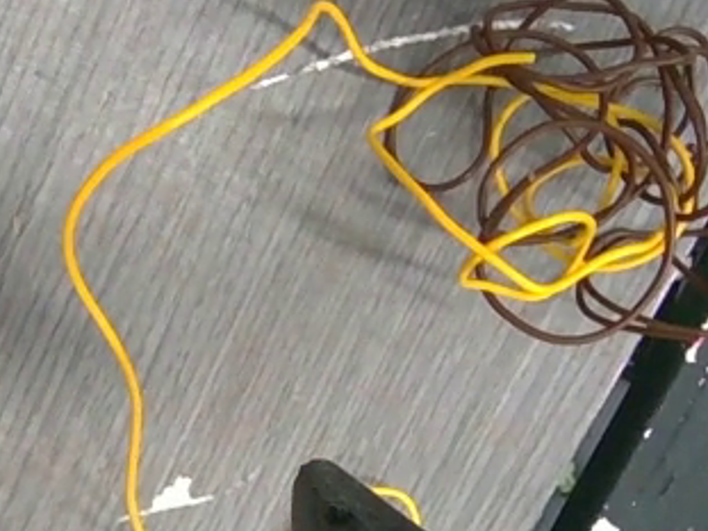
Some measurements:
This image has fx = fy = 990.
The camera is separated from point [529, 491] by 0.274 m.
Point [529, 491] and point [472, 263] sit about 0.069 m from each other.
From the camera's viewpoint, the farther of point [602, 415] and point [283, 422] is point [602, 415].
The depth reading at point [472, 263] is 0.245 m.
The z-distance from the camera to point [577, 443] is 0.277 m.
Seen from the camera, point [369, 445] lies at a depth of 0.250 m.
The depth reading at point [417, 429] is 0.255 m.
